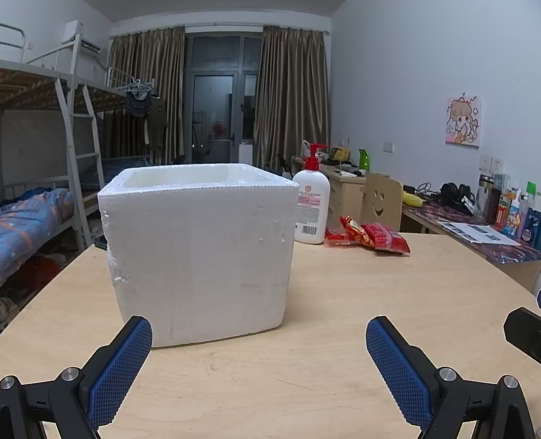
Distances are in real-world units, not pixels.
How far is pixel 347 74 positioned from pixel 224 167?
3.244 metres

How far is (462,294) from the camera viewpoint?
1.158 ft

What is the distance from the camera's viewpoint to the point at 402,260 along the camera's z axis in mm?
479

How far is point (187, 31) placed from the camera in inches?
120.38

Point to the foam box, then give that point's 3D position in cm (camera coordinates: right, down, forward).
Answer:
(200, 256), at (-5.9, 3.1, 21.3)

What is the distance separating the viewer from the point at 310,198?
19.74 inches

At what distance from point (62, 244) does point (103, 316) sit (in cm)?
228.5

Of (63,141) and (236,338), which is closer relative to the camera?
(236,338)

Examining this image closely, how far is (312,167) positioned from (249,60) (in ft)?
12.279

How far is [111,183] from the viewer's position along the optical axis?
0.704ft

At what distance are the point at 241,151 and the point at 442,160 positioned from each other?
284.5cm

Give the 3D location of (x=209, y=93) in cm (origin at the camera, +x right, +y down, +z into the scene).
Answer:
(-87.9, -190.2, 350.8)

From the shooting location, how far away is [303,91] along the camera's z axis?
3.475m

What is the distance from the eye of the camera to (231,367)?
214mm

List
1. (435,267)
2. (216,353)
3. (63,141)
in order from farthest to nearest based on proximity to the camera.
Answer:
(63,141), (435,267), (216,353)

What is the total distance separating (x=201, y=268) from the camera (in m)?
0.217

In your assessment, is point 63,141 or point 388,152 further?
point 63,141

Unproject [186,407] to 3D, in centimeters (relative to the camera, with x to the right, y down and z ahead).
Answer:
(-6.7, 15.2, 16.4)
